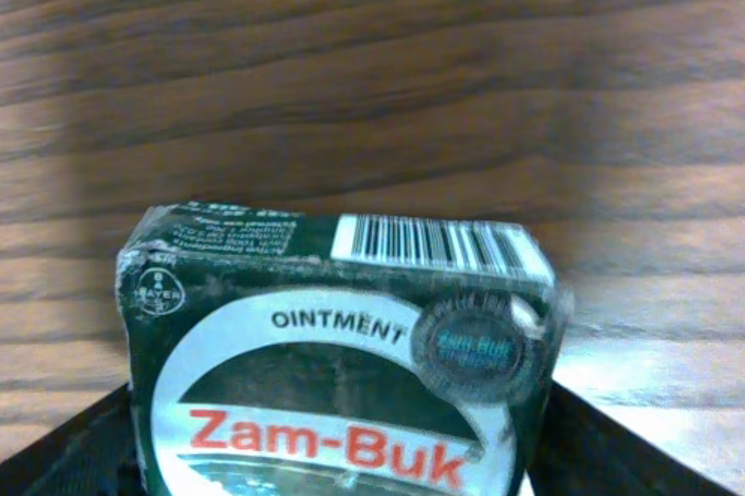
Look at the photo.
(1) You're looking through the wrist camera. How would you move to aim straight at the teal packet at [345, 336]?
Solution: right: 0.002 m, up: 0.029 m
